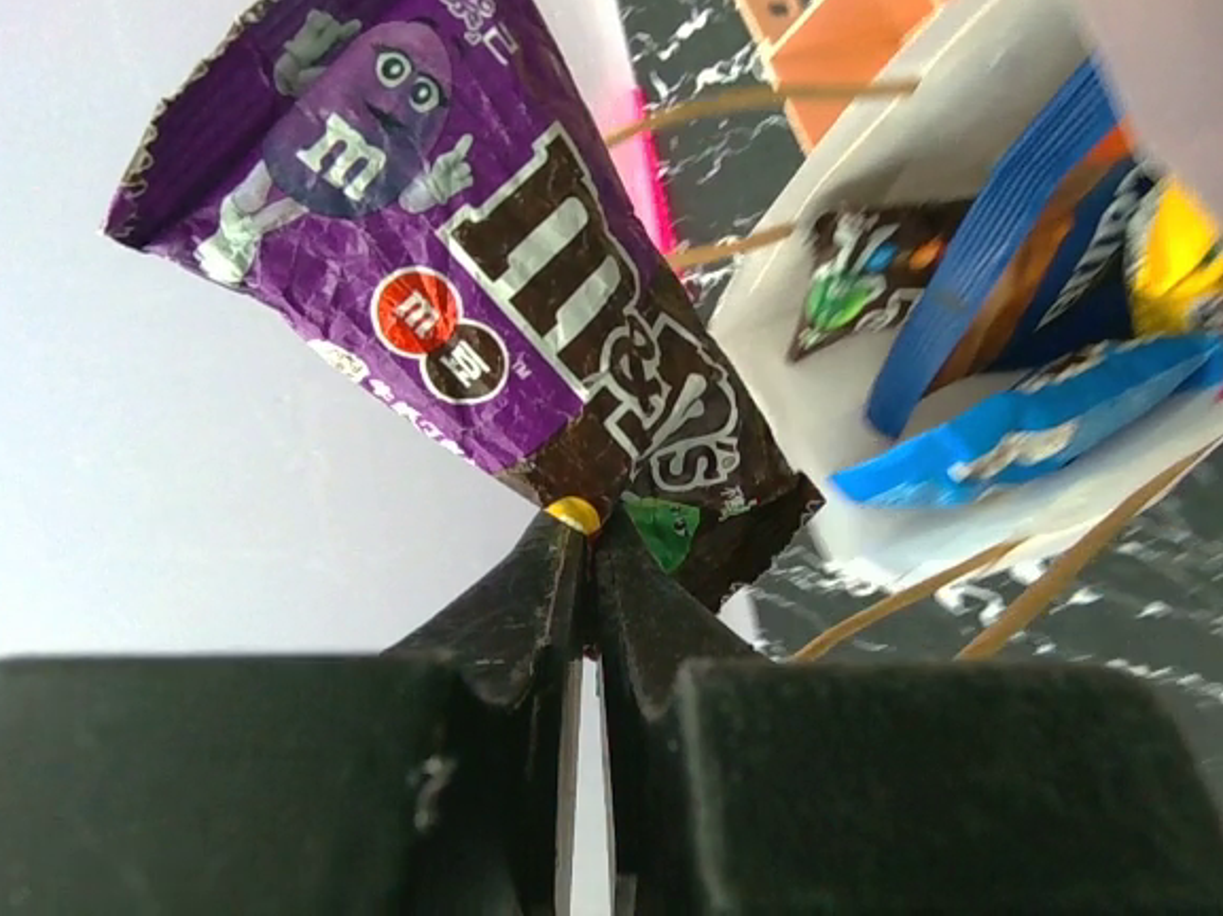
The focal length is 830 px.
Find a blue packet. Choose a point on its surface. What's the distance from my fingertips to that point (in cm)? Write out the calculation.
Where the fingertips would meet: at (590, 519), depth ≈ 14.9 cm
Blue packet: at (1024, 433), depth ≈ 22.9 cm
Forward = object depth − fingertip depth = 22.9 − 14.9 = 8.0 cm
Right of the fingertips ≈ 11.9 cm
Down from the fingertips ≈ -1.3 cm
Straight-line distance = √(forward² + right² + down²) = √(8.0² + 11.9² + (-1.3)²) = 14.4 cm
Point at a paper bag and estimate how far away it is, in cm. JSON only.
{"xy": [1190, 24], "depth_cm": 15.6}
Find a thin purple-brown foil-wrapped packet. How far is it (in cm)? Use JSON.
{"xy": [384, 164], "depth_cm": 9.8}
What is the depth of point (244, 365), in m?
0.50
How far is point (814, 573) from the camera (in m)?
0.59
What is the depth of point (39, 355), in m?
0.45
